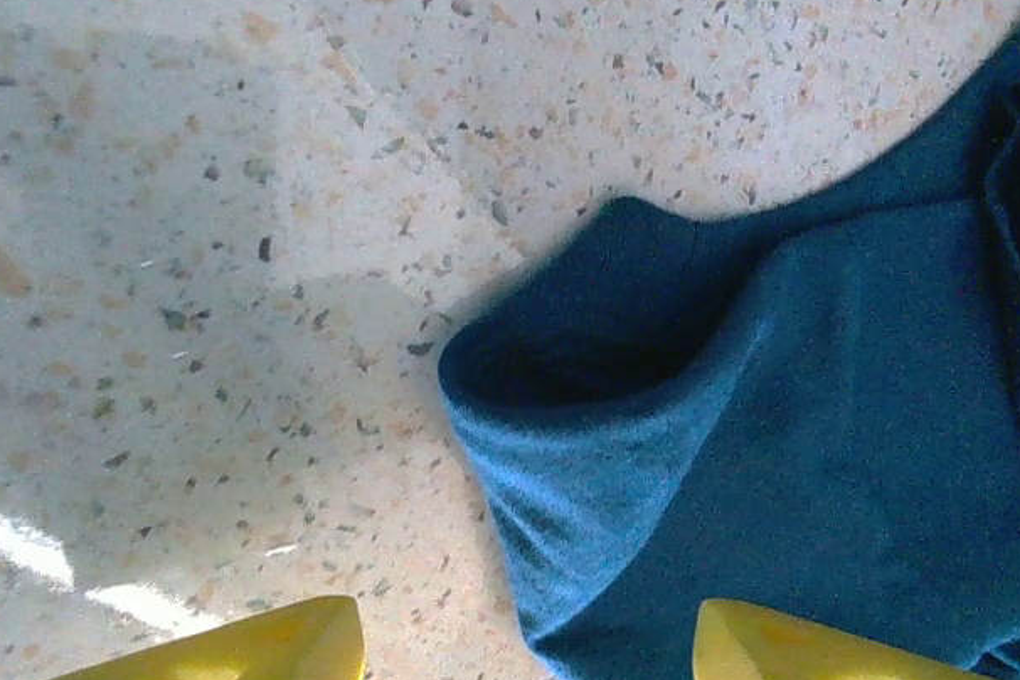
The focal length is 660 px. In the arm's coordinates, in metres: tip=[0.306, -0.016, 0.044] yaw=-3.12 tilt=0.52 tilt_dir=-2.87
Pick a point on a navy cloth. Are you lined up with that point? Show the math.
Navy cloth: pixel (788, 409)
Going straight down, the gripper lands at: (438, 522)
Offset right in the image ≈ 0.076 m
Offset up in the image ≈ 0.011 m
Image right, in the arm's axes = (cos(yaw), sin(yaw)) = (cos(-3.12), sin(-3.12)) = (-1.000, -0.022)
Image up, in the arm's axes = (-sin(yaw), cos(yaw)) = (0.022, -1.000)
Move = offset right × image right + offset up × image up = 0.076 × (-1.000, -0.022) + 0.011 × (0.022, -1.000) = (-0.076, -0.013) m
New position = tip + move = (0.306, -0.016) + (-0.076, -0.013) = (0.230, -0.029) m
Distance to move = √((-0.076)² + (-0.013)²) = 0.077 m
Lined up (within 0.02 m)? 0.077 ≥ 0.02, so no
